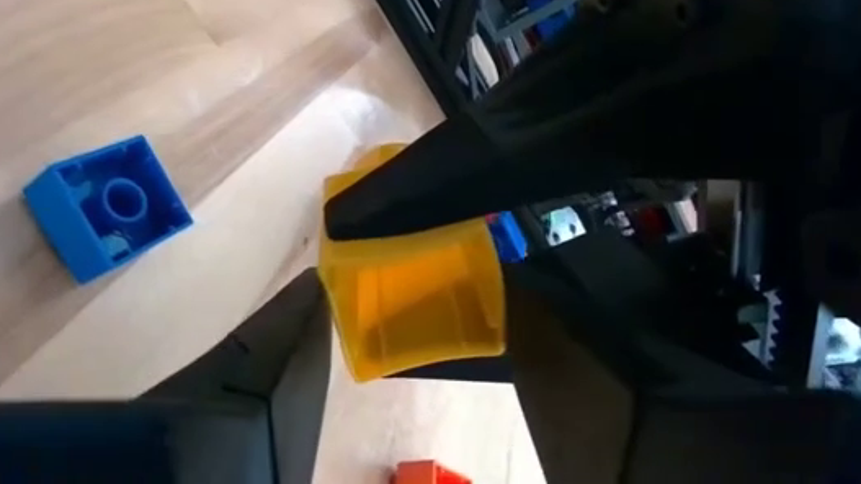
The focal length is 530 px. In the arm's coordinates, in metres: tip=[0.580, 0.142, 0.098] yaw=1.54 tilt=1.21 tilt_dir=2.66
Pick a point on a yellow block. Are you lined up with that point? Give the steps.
Yellow block: at (414, 283)
Where the gripper would land if lowered straight down: (408, 283)
Error right in the image: about -0.002 m
Error up in the image: about -0.002 m
Image right, in the arm's axes = (cos(yaw), sin(yaw)) = (cos(1.54), sin(1.54)) = (0.031, 1.000)
Image up, in the arm's axes = (-sin(yaw), cos(yaw)) = (-1.000, 0.031)
Move = error right * image right + error up * image up = -0.002 * (0.031, 1.000) + (-0.002) * (-1.000, 0.031) = (0.002, -0.002) m
Target = tip + move = (0.580, 0.142) + (0.002, -0.002) = (0.582, 0.140) m
Distance to move = sqrt(0.002^2 + (-0.002)^2) = 0.003 m
Lined up (within 0.02 m)? 0.003 < 0.02, so yes
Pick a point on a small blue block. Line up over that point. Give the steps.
Small blue block: at (105, 205)
Where the gripper would land if lowered straight down: (408, 283)
Error right in the image: about -0.039 m
Error up in the image: about 0.031 m
Image right, in the arm's axes = (cos(yaw), sin(yaw)) = (cos(1.54), sin(1.54)) = (0.031, 1.000)
Image up, in the arm's axes = (-sin(yaw), cos(yaw)) = (-1.000, 0.031)
Move = error right * image right + error up * image up = -0.039 * (0.031, 1.000) + 0.031 * (-1.000, 0.031) = (-0.032, -0.038) m
Target = tip + move = (0.580, 0.142) + (-0.032, -0.038) = (0.548, 0.104) m
Distance to move = sqrt((-0.032)^2 + (-0.038)^2) = 0.050 m
Lined up to begin with (within 0.02 m)? 0.050 >= 0.02, so no
